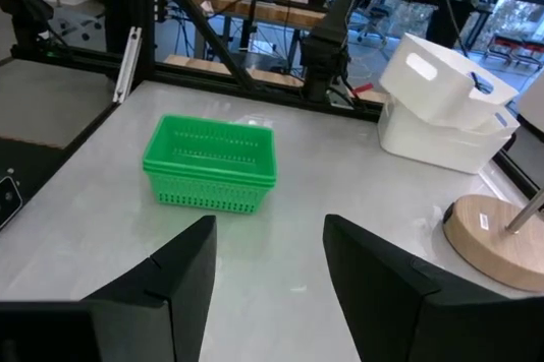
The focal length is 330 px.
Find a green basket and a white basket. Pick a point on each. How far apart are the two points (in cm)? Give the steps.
Green basket: pixel (210, 160), depth ≈ 47.6 cm
White basket: pixel (427, 80), depth ≈ 51.0 cm
Offset across the image ≈ 35.5 cm
Depth offset = 51.0 − 47.6 = 3.4 cm
Distance = √(offset across the image² + depth offset²) = √(35.5² + 3.4²) = 35.7 cm
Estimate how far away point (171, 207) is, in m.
0.407
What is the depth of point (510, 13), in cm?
343.8
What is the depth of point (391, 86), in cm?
57.5
